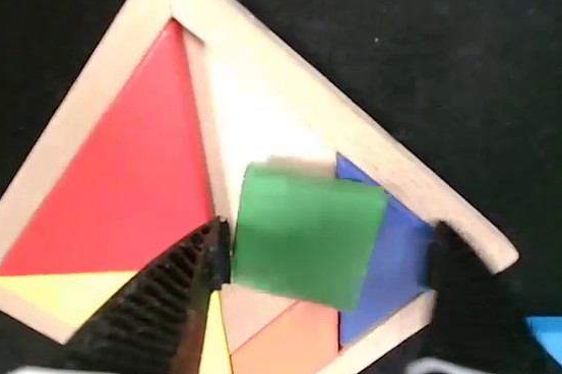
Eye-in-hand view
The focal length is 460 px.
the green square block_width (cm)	4
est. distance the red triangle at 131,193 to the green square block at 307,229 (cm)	5
